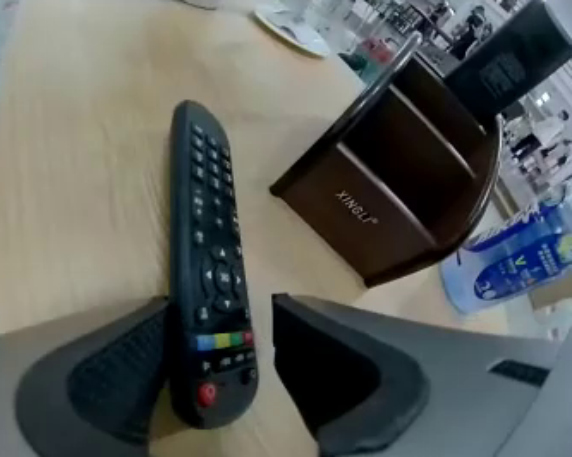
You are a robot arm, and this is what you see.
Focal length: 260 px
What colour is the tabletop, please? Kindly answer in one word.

Beige

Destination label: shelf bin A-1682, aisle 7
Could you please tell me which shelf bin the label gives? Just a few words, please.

Shelf bin A-1682

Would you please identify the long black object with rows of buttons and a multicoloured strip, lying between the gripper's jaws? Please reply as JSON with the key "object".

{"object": "remote control"}

what is distance of the brown holder at pixel <406, 179> to the camera
Use centimetres. Answer in a sentence.

Seen from the camera, the brown holder at pixel <406, 179> lies at a depth of 18 cm.

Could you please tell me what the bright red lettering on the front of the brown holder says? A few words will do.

The lettering is pale, not red: XINGLI.

What is the depth value of the spot at pixel <69, 157> in centimetres? Answer in a sentence.

In this image, the depth of the spot at pixel <69, 157> is roughly 10 cm.

How far away does the black remote at pixel <198, 201> sit from the point where this was shot in centimetres? Answer in a sentence.

From where the picture was taken, the black remote at pixel <198, 201> is about 12 cm away.

